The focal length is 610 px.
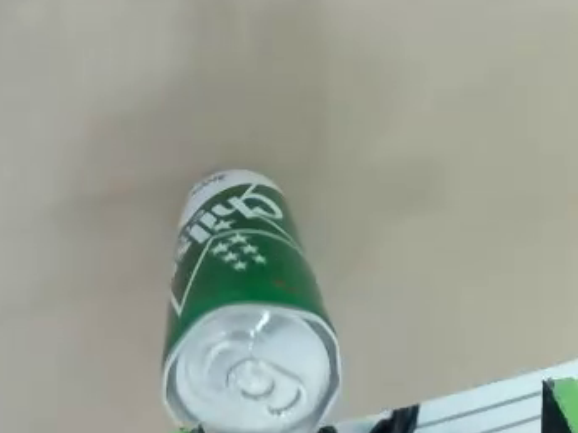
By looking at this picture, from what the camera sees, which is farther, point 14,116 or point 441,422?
point 441,422

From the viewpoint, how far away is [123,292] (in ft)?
0.911

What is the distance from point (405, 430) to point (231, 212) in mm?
321

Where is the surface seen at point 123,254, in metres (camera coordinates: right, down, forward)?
(-0.076, 0.017, 0.271)

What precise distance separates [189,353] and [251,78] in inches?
5.42

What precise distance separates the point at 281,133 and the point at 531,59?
5.14 inches

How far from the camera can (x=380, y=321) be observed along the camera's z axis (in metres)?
0.312

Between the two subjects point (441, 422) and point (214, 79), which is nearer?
point (214, 79)

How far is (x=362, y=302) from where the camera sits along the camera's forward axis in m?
0.306

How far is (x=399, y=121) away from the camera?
0.277 meters

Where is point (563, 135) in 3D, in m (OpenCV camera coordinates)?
(0.144, -0.044, 0.297)

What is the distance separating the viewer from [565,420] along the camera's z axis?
0.367 ft

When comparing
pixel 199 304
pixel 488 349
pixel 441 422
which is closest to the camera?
pixel 199 304

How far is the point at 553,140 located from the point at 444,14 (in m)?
0.092

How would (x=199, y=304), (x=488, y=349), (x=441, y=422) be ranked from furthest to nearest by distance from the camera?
(x=441, y=422)
(x=488, y=349)
(x=199, y=304)

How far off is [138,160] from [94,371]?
110mm

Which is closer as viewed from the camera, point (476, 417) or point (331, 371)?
point (331, 371)

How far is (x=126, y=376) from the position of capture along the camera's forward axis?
29.3cm

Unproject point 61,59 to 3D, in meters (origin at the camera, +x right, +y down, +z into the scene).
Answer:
(-0.096, -0.066, 0.238)

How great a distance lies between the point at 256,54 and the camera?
0.835 ft

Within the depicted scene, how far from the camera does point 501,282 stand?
1.049ft

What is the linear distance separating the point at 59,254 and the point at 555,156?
252 millimetres

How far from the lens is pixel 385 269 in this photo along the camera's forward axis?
30.2 centimetres
